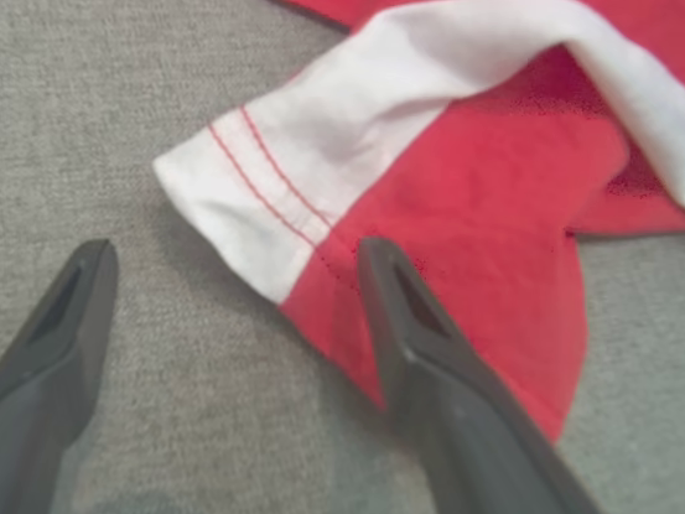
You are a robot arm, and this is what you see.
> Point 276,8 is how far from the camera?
5.8 in
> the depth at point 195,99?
5.1 in
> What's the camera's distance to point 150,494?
3.9 in
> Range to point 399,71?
4.2 in
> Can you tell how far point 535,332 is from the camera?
4.5 in
